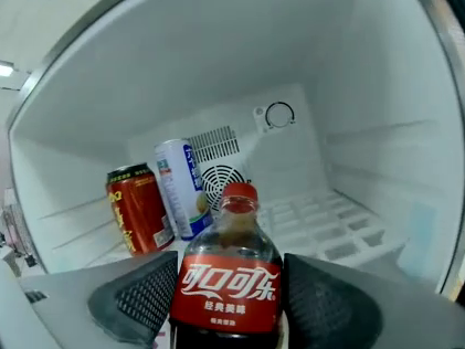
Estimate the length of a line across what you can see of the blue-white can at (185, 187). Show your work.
Actual size: about 5.2 cm
Endpoints: (163, 194), (201, 183)
Apparent size = sqrt((201 - 163)^2 + (194 - 183)^2) = 40 px
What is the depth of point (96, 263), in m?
0.175
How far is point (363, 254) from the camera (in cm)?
10.1
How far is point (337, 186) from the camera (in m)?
0.219
